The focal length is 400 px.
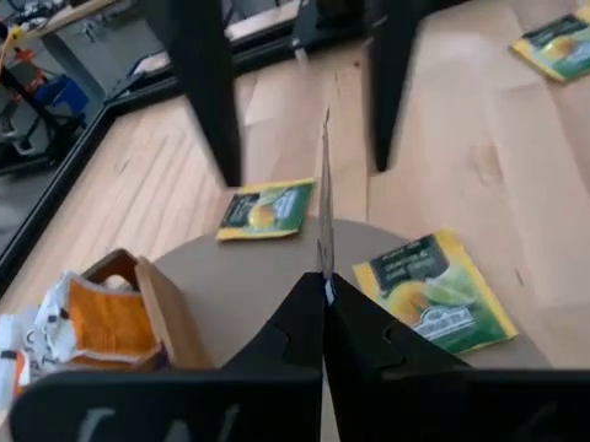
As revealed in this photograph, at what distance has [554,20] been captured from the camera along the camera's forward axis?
0.344 m

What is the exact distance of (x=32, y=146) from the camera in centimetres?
252.1

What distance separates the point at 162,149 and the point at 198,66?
40.1 centimetres

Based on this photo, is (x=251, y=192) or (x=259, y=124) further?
(x=259, y=124)

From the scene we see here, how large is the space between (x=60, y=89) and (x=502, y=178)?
3339mm

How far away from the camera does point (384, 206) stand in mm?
289

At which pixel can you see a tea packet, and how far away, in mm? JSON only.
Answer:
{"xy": [268, 211], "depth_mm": 326}

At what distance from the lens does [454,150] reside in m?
0.298

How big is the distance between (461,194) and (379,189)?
0.058 meters

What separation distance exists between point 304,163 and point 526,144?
0.561 feet

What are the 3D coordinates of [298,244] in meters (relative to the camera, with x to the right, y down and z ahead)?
(0.002, 0.018, 0.296)

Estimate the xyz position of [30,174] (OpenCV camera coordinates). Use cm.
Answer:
(-186.5, -32.4, 273.6)

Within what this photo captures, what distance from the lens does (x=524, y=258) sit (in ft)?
0.742

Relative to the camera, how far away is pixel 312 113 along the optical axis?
0.401 meters

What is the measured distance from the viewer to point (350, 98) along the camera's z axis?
392 mm

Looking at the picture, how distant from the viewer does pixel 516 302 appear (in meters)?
0.212

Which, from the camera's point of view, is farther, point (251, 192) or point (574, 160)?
point (251, 192)

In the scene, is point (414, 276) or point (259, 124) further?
point (259, 124)
